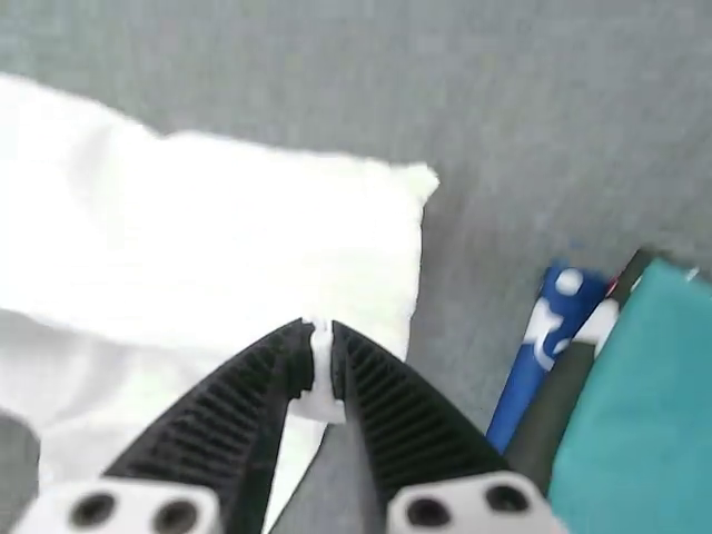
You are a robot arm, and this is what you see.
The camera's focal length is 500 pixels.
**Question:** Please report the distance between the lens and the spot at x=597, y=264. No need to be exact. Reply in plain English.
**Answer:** The camera is 27 centimeters from the spot at x=597, y=264.

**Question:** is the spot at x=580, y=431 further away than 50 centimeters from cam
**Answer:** No.

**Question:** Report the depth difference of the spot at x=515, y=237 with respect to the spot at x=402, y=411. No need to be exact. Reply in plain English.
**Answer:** About 17 centimeters.

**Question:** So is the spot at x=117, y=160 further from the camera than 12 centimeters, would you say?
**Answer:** Yes.

